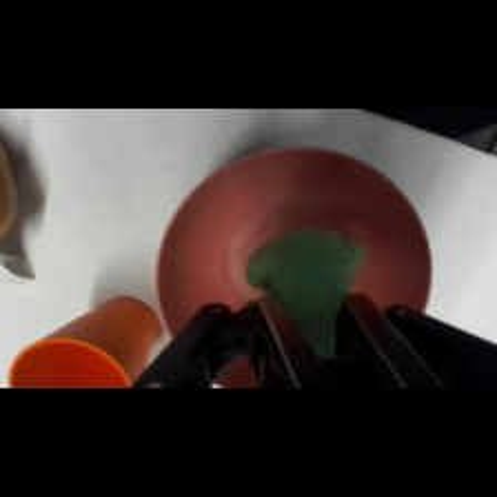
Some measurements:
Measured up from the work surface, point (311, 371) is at 159 mm.
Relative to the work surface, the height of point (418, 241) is 58 mm.
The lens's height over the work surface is 221 mm.
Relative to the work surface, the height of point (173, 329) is 59 mm.
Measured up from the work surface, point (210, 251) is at 16 mm.
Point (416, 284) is 56 mm above the work surface.
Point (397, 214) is 52 mm above the work surface.
